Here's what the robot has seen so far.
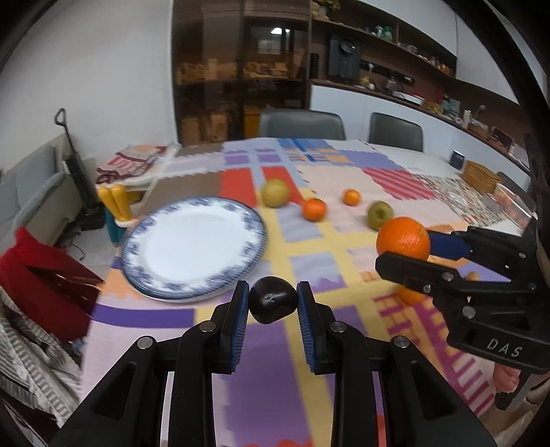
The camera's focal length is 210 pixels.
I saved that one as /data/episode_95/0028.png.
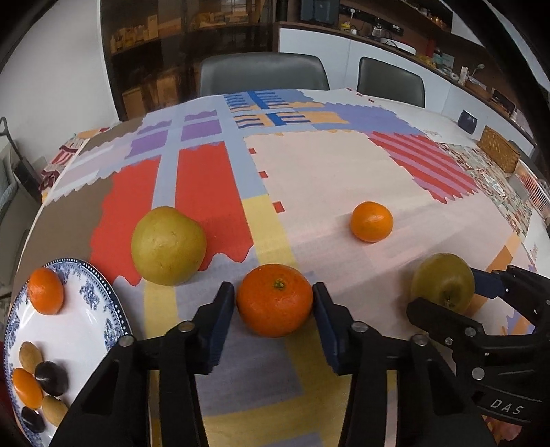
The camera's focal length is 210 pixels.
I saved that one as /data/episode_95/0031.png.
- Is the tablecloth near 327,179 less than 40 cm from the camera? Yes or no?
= Yes.
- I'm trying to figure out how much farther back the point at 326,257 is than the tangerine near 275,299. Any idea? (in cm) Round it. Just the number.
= 5
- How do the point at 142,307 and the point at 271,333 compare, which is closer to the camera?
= point at 271,333
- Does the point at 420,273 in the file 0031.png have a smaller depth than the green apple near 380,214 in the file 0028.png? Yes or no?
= Yes.
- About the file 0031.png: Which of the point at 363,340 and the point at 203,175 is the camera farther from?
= point at 203,175
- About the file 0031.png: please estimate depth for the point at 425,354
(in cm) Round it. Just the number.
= 5
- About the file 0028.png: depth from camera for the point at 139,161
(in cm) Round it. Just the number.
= 113
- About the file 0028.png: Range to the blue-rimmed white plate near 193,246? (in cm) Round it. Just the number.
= 28
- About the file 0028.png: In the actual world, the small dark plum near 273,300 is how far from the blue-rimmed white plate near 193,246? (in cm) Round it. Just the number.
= 20
